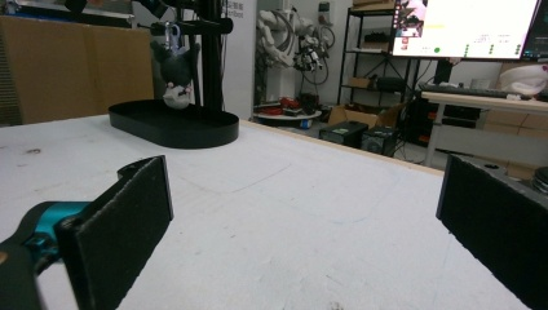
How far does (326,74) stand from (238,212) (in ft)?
11.04

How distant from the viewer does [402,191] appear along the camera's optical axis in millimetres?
328

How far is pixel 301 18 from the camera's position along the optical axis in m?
2.91

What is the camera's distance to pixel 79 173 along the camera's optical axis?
0.34 meters

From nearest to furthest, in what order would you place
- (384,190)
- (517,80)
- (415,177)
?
(384,190), (415,177), (517,80)

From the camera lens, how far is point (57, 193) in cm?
29.2

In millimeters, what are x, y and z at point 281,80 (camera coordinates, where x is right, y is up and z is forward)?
(85, 830, 3120)

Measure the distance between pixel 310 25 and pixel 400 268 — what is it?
3.16 metres

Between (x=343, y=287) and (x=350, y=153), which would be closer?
(x=343, y=287)

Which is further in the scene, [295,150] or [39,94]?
[39,94]

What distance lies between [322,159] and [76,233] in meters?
0.38

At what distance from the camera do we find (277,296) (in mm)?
182

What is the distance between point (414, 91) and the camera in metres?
2.76

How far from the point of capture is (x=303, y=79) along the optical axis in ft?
11.59

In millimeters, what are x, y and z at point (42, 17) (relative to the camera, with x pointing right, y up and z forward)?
(-1387, 827, 1669)

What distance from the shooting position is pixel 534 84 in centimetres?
131.9

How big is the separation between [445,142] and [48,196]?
1.79 m

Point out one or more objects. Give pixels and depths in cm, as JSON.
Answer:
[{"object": "keychain", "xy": [176, 74], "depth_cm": 53.7}]
